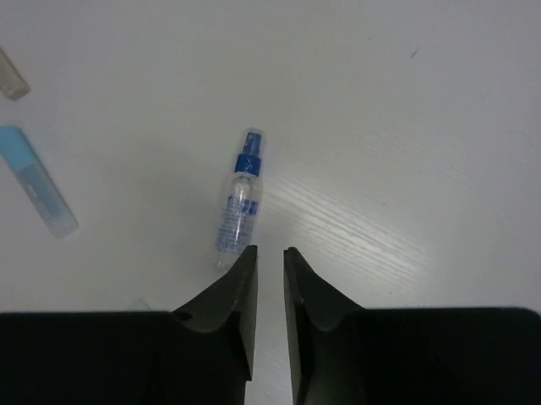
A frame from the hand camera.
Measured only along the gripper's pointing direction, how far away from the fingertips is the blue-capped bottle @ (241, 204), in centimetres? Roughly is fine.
Around 11 centimetres.
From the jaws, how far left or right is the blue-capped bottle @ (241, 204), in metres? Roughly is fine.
Left by 0.03 metres.
